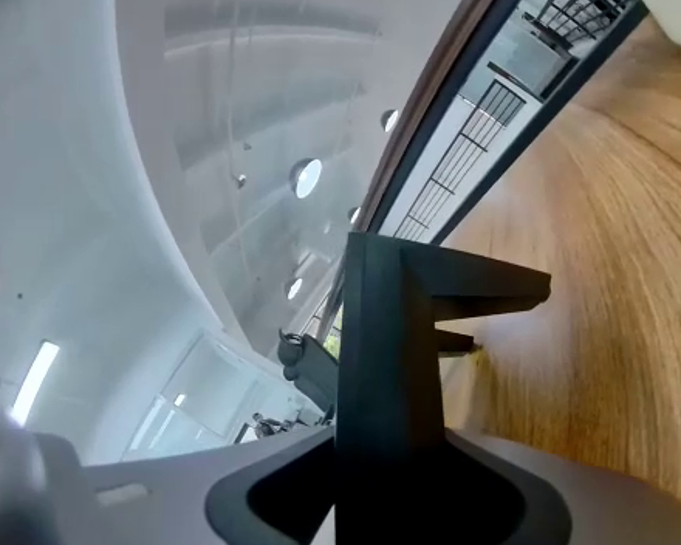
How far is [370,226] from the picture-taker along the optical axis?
0.75 meters

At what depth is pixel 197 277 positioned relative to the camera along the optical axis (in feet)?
6.67

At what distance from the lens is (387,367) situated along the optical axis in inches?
3.07

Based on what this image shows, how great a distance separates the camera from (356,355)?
8.2cm

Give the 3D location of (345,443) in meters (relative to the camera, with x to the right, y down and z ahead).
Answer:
(0.000, 0.057, 0.065)

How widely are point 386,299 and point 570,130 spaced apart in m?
0.33

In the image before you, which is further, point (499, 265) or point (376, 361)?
point (499, 265)

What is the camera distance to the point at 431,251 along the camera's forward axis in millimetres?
104

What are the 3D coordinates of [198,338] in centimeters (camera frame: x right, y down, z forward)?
(-203.5, 84.8, 307.2)

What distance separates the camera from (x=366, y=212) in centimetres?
71.8

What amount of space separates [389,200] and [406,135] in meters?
0.19

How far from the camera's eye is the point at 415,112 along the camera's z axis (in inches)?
17.89

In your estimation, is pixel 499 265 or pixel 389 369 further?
pixel 499 265

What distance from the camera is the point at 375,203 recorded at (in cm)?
67.7

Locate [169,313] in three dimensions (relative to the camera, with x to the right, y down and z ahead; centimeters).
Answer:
(-222.4, 43.8, 275.3)

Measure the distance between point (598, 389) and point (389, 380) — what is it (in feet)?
0.30

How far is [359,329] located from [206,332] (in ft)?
11.50

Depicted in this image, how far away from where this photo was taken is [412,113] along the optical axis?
0.46 metres

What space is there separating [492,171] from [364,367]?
567 millimetres
